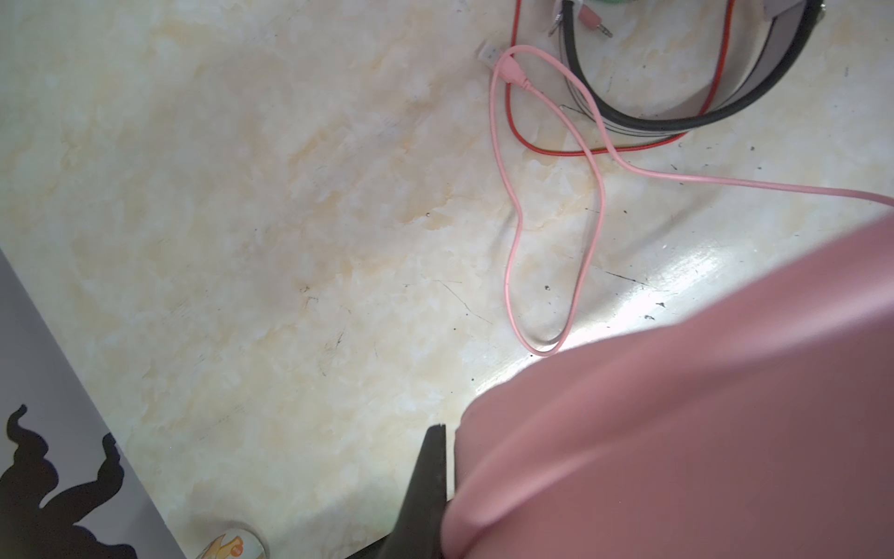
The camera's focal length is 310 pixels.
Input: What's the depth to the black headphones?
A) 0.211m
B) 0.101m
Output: A
